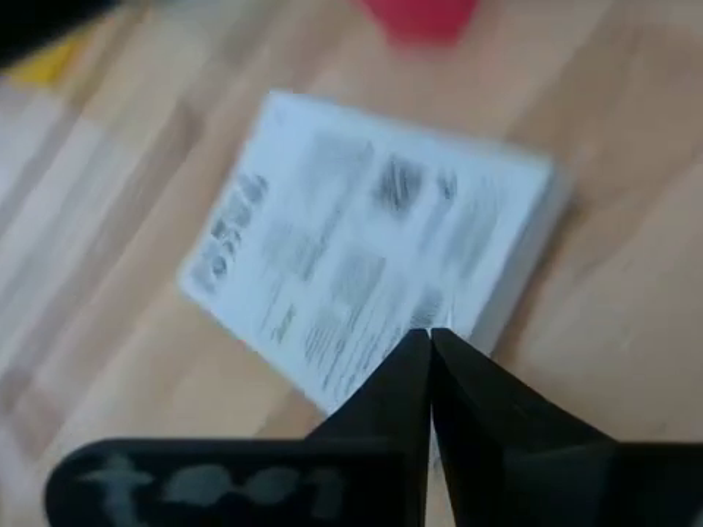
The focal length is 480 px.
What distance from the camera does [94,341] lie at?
9.14 inches

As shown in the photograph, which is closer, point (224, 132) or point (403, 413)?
point (403, 413)

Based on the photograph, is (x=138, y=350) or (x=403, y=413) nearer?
(x=403, y=413)

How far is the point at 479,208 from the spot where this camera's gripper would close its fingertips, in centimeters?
3.8

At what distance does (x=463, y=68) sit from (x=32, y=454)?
0.259 metres

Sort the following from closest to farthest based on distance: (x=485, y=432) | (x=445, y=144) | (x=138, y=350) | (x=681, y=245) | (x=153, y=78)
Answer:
(x=485, y=432) → (x=681, y=245) → (x=445, y=144) → (x=138, y=350) → (x=153, y=78)

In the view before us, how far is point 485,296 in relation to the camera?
11.1cm

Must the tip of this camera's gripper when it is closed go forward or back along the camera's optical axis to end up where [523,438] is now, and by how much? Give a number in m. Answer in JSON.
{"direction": "back", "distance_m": 0.050}

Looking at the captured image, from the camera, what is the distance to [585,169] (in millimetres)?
118

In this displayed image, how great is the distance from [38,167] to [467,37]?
299 mm

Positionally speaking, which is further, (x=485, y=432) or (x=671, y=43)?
(x=671, y=43)

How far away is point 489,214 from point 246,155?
98 mm

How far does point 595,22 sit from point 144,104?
0.228 m

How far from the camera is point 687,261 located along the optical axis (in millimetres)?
99

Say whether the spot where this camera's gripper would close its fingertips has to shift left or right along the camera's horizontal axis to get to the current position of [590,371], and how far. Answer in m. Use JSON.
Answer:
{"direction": "right", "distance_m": 0.036}

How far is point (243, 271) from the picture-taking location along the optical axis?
6.33 inches

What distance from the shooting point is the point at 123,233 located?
0.243m

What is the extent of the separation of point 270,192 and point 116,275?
0.381 feet

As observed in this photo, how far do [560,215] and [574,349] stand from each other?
1.35 inches

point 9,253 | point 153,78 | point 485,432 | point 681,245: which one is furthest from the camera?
point 9,253

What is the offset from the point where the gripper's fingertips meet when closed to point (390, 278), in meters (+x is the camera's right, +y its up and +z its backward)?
(-0.009, 0.016, -0.018)

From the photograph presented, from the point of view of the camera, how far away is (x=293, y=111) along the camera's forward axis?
0.550ft

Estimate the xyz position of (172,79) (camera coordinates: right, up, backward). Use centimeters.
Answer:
(-9.3, 9.6, -25.6)

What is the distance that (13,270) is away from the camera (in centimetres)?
30.6

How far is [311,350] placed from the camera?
135 mm

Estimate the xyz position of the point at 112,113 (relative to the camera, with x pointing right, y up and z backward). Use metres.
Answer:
(-0.138, 0.087, -0.286)

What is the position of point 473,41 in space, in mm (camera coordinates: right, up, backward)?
(39, 71, -150)
